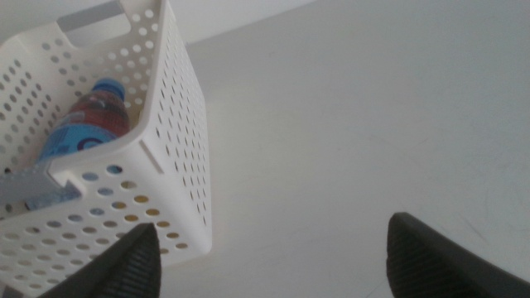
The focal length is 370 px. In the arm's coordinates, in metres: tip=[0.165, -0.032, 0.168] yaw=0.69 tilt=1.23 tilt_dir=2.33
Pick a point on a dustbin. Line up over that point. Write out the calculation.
Dustbin: pixel (179, 157)
Spot straight below the gripper: below the picture
Gap right in the picture ≈ -0.082 m
Gap up in the picture ≈ 0.135 m
Picture right, in the arm's axes = (cos(yaw), sin(yaw)) = (cos(0.69), sin(0.69)) = (0.771, 0.637)
Picture up, in the arm's axes = (-sin(yaw), cos(yaw)) = (-0.637, 0.771)
Move = gap right × picture right + gap up × picture up = -0.082 × (0.771, 0.637) + 0.135 × (-0.637, 0.771) = (-0.149, 0.052) m
Target = tip + move = (0.165, -0.032) + (-0.149, 0.052) = (0.016, 0.020) m
Distance to move = √((-0.149)² + 0.052²) = 0.158 m
Lined up to begin with (within 0.02 m)? 0.158 ≥ 0.02, so no
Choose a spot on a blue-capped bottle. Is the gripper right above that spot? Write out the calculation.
Blue-capped bottle: pixel (87, 132)
Spot straight below the gripper: below the picture
Gap right in the picture ≈ -0.166 m
Gap up in the picture ≈ 0.178 m
Picture right, in the arm's axes = (cos(yaw), sin(yaw)) = (cos(0.69), sin(0.69)) = (0.771, 0.637)
Picture up, in the arm's axes = (-sin(yaw), cos(yaw)) = (-0.637, 0.771)
Move = gap right × picture right + gap up × picture up = -0.166 × (0.771, 0.637) + 0.178 × (-0.637, 0.771) = (-0.241, 0.031) m
Target = tip + move = (0.165, -0.032) + (-0.241, 0.031) = (-0.076, -0.001) m
Distance to move = √((-0.241)² + 0.031²) = 0.243 m
Lined up (within 0.02 m)? 0.243 ≥ 0.02, so no
